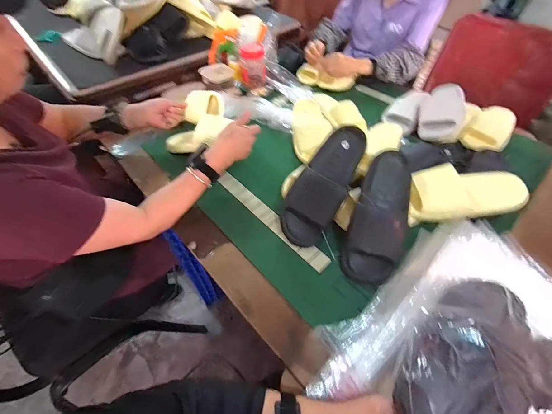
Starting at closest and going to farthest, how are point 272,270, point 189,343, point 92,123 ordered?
point 272,270, point 92,123, point 189,343

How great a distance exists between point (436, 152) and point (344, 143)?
0.252 metres

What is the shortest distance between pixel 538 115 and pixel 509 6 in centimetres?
113.9

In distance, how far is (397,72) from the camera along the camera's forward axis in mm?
928

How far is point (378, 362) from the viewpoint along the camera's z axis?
39.6 cm

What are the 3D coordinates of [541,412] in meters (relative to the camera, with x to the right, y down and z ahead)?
(0.286, 0.221, 0.280)

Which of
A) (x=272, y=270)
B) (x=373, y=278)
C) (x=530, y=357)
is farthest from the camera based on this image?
(x=272, y=270)

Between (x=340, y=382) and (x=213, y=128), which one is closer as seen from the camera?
(x=340, y=382)

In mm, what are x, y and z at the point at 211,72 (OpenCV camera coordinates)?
(-224, -466, 904)

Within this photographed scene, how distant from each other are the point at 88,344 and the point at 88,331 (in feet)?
0.105

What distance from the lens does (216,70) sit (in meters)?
0.916

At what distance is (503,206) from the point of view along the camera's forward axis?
0.523 m

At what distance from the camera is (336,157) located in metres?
0.574

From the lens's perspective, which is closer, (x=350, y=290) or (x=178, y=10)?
(x=350, y=290)

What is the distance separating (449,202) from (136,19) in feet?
3.451

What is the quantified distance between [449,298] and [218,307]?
0.872 metres

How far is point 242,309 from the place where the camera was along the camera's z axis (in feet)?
1.578

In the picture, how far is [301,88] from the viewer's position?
93.2 centimetres

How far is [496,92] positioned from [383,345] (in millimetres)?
1087

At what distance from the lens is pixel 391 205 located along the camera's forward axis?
522 millimetres

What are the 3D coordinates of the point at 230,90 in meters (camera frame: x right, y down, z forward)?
(-0.160, -0.412, 0.918)

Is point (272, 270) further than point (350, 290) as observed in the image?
Yes

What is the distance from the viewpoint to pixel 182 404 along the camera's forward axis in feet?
1.065
